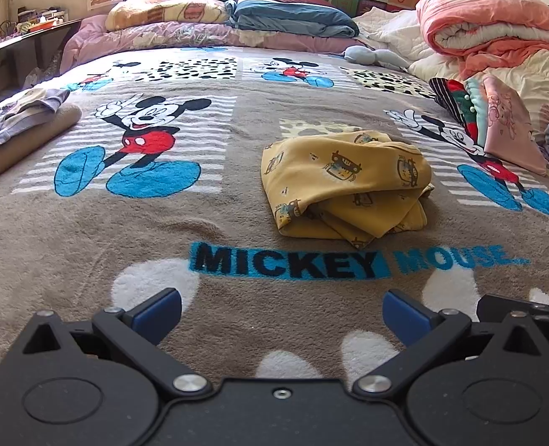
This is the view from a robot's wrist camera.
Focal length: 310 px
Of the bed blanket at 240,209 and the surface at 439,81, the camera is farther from the surface at 439,81.
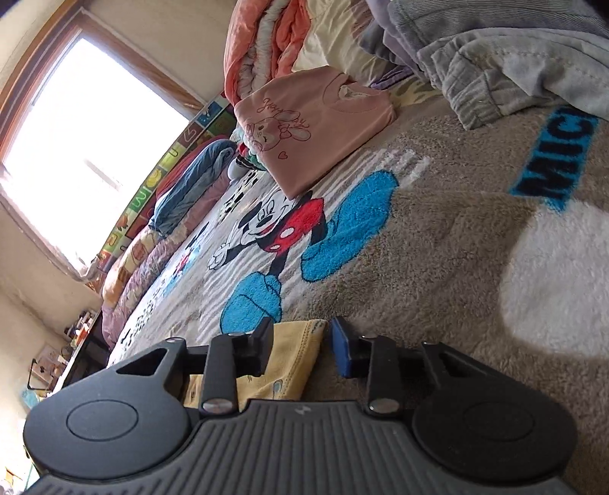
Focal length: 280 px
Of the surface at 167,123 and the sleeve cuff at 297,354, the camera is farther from the surface at 167,123.
